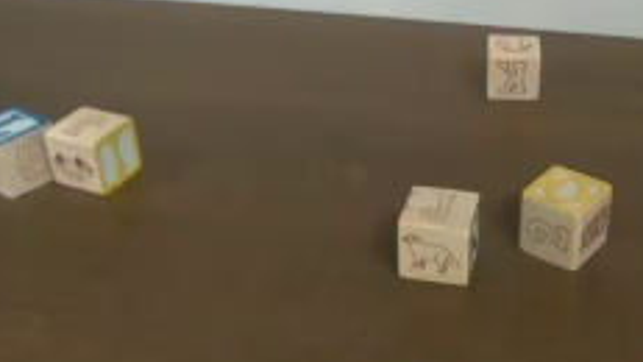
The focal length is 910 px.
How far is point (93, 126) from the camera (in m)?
0.44
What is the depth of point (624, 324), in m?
0.37
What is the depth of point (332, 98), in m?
0.54
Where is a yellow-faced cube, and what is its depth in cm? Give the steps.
Pixel: (563, 210)
Endpoints: (520, 202), (605, 231)
Apparent span = sqrt((605 - 520)^2 + (231 - 202)^2) = 90 px
Actual span ≈ 4.0 cm
Distance from the camera = focal length * actual span / apparent span = 910 * 4.0 / 90 = 40.4 cm
